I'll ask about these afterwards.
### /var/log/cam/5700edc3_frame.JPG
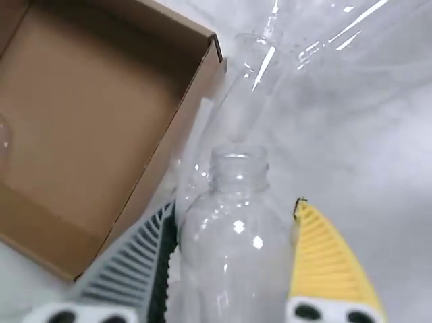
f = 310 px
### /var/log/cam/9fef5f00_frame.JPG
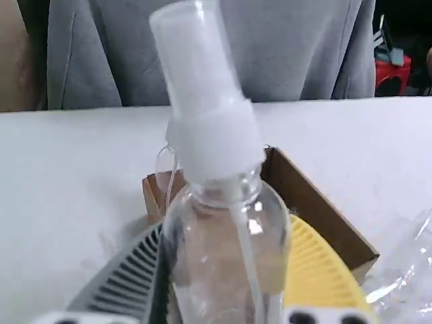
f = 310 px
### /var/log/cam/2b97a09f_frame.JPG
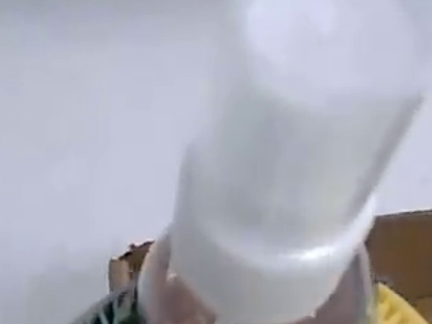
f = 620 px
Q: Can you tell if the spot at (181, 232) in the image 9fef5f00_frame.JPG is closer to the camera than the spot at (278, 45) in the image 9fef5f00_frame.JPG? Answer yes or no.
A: yes
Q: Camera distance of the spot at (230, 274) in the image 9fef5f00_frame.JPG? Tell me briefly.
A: About 3.3 in from the camera.
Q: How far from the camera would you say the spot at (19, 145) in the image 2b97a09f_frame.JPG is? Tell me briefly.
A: I'd estimate 10.8 in.
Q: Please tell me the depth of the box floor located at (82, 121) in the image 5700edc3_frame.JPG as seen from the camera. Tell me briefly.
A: It's roughly 8.3 in from the lens.
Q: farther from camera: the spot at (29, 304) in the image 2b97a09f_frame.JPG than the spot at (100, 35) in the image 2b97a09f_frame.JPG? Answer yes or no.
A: no
